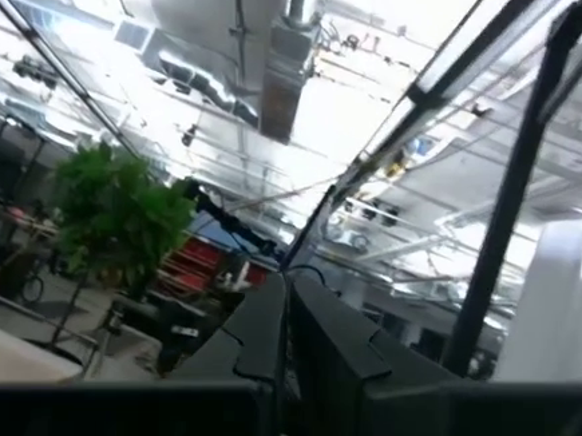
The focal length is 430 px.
### How much distance separates the camera from pixel (114, 217) (m)?
0.56 metres

### Compare the depth of pixel (363, 58) and pixel (448, 230). Which is farther?
Pixel (448, 230)

### Could you figure out which of pixel (304, 8) and pixel (84, 119) is farther away?
Pixel (84, 119)

### Let me know how far beyond pixel (121, 189) pixel (51, 27) sits along the viewing direction. Use m.
2.98 metres

### How long would a straight line from pixel (304, 8) to pixel (51, 27) be (m)?
2.44 metres

